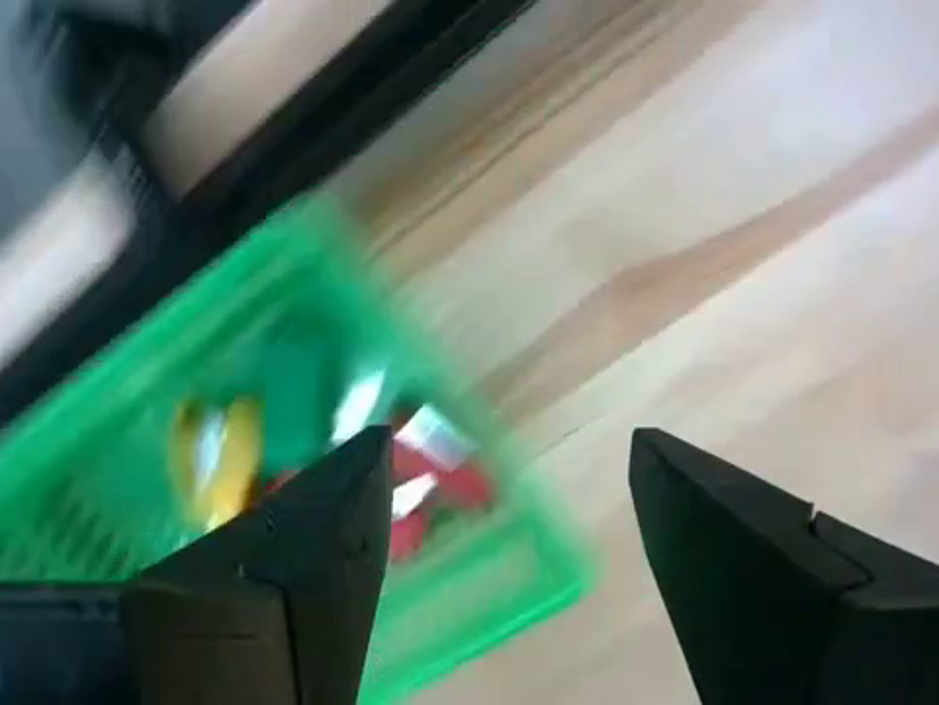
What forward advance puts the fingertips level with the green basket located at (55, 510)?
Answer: 71 mm.
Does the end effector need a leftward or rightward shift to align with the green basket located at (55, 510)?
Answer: My answer: left.
